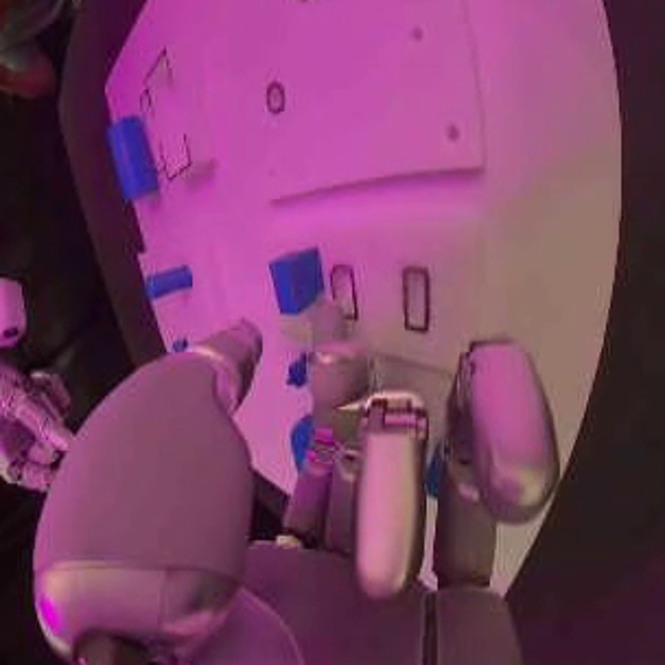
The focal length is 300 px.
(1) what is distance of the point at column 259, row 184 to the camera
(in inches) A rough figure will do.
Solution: 6 inches, roughly.
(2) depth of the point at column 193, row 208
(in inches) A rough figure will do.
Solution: 8 inches.
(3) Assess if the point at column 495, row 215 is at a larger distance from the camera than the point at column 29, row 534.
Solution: No.
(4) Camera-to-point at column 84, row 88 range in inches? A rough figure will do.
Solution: Depth: 10 inches.
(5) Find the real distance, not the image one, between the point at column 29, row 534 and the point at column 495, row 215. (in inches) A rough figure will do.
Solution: My estimate is 48 inches.
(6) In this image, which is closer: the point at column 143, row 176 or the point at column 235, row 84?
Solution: Closer: the point at column 235, row 84
